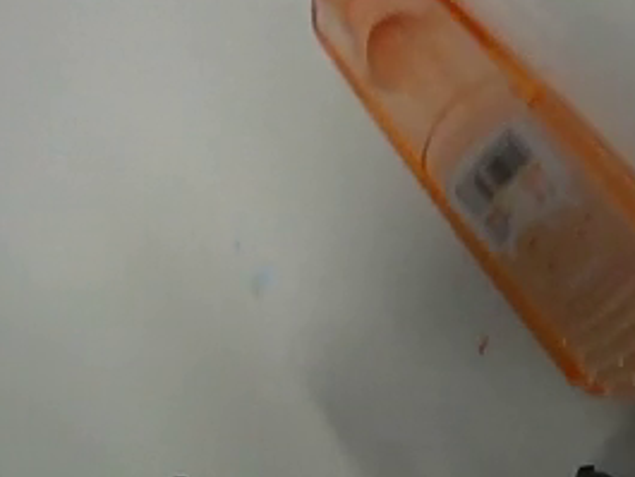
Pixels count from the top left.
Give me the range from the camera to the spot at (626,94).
5.5 inches or so.

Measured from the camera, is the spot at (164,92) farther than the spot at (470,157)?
Yes.

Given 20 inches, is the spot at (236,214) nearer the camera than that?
Yes.

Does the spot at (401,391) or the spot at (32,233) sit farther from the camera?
The spot at (32,233) lies farther out.

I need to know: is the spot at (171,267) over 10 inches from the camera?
No.

